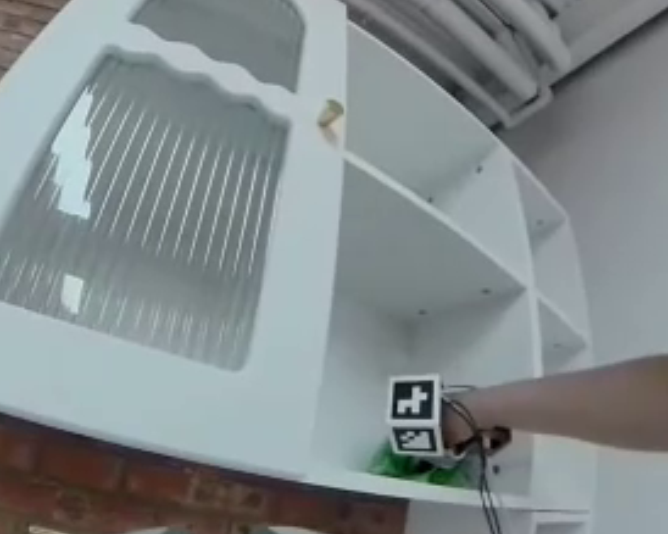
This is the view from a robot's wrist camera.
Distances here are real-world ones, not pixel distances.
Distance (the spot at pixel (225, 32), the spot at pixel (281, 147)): 15.9 centimeters
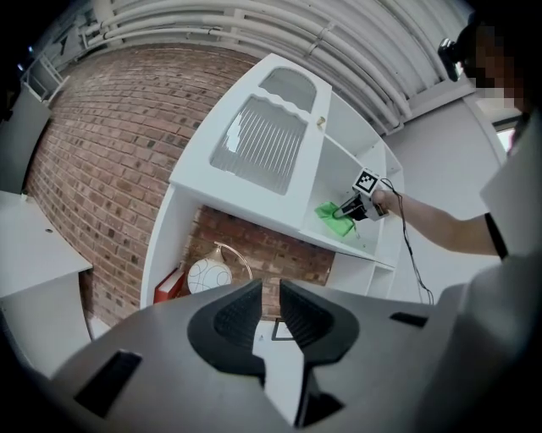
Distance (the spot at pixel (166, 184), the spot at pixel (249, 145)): 45.7 centimeters
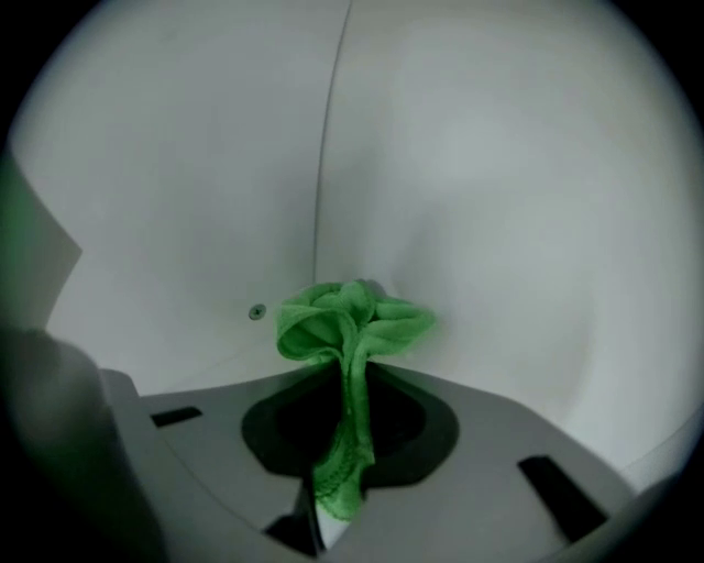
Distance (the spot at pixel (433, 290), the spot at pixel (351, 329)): 5.5 centimeters
